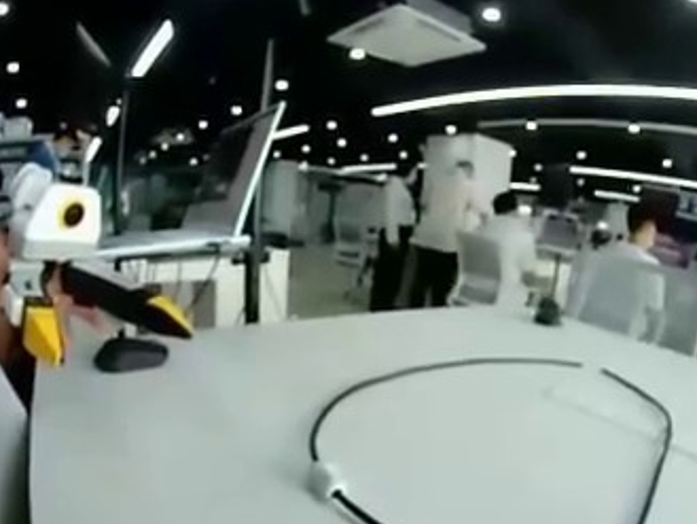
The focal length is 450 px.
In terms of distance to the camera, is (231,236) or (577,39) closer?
(231,236)

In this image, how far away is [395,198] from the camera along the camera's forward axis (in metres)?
4.241

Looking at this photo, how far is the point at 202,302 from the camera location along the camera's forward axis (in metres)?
2.136

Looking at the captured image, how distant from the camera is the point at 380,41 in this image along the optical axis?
3098 millimetres

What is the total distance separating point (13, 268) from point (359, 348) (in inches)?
19.58

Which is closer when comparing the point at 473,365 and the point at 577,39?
the point at 473,365

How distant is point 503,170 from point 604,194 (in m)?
1.336

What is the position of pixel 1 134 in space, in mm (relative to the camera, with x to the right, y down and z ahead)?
(-3176, -1384, 3141)

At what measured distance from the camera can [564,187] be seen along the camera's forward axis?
3972 mm

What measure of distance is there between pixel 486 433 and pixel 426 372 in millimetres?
181

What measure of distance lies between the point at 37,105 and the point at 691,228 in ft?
19.083

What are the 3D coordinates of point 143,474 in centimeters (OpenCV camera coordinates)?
(-15.7, 15.4, 28.5)

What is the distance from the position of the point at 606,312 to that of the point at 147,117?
15.564ft

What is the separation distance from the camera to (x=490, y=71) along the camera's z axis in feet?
12.750

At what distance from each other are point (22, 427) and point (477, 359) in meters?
0.621

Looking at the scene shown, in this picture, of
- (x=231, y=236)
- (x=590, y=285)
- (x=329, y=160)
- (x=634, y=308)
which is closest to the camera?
(x=231, y=236)

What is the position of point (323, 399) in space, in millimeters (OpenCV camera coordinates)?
(-27, 148, 465)

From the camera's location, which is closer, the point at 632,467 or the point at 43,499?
the point at 43,499

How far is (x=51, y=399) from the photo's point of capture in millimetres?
384

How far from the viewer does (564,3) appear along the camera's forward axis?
2.398 m

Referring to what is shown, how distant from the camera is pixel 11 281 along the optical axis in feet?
0.941

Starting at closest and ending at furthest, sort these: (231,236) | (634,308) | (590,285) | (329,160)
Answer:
(231,236), (634,308), (590,285), (329,160)

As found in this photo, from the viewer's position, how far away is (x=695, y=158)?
4.234 meters
